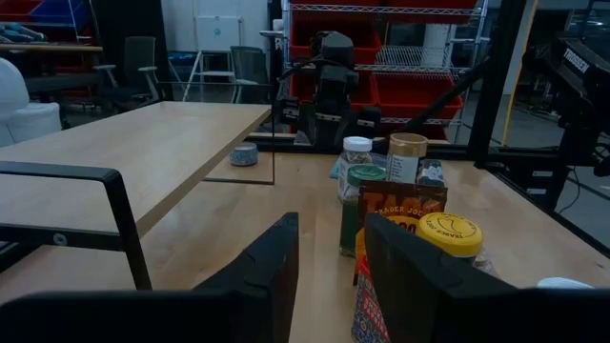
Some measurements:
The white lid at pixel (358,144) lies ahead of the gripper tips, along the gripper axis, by 36.0 cm.
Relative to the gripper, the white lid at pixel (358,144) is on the right.
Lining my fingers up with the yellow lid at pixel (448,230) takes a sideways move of 9.9 cm to the right.
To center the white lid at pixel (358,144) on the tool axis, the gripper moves 6.6 cm to the right and 6.2 cm down.
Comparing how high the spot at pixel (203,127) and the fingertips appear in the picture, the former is higher.
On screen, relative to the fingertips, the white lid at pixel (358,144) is higher.
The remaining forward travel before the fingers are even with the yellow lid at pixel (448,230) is 11.3 cm.
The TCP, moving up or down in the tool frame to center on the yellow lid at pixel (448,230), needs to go 6.7 cm down.
